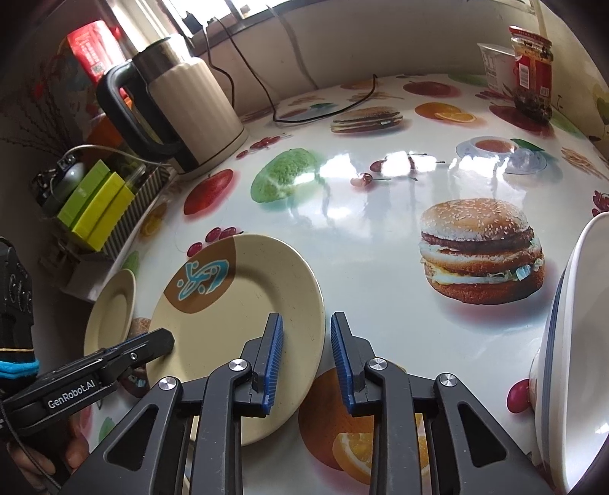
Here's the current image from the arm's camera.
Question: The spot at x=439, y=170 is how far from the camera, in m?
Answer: It's roughly 0.163 m from the lens.

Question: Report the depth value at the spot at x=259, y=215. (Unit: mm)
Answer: Depth: 210 mm.

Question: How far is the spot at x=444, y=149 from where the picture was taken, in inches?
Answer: The spot at x=444, y=149 sits about 6.9 in away.

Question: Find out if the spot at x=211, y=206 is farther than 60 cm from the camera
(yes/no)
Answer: No

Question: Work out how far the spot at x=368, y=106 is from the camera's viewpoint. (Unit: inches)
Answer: Roughly 10.7 in.

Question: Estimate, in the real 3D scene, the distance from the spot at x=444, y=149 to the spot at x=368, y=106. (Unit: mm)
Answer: About 153 mm.

